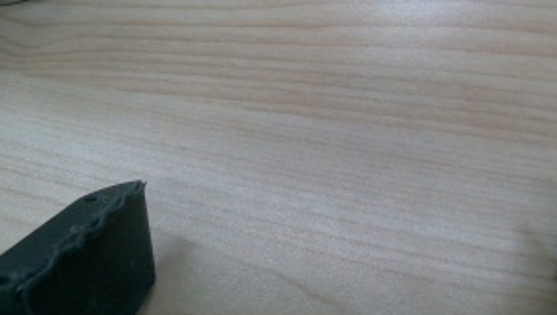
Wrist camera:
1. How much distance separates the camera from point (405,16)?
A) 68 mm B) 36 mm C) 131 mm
C)
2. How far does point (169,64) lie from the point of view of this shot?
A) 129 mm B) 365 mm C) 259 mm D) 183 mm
A)
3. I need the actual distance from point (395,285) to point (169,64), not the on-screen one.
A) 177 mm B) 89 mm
B)
